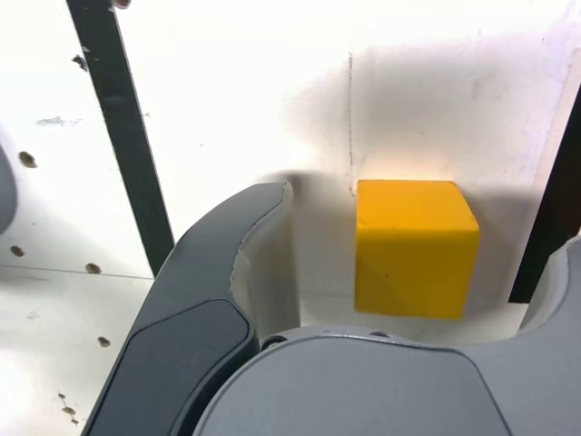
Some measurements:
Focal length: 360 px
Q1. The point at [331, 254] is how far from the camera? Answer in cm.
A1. 17.6 centimeters

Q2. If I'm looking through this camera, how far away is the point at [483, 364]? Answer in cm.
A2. 5.5 centimeters

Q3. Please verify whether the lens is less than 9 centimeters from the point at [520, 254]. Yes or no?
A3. no

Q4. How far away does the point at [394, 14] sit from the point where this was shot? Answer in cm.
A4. 12.2 centimeters

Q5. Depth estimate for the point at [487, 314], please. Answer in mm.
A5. 177 millimeters

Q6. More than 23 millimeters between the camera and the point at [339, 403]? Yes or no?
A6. yes

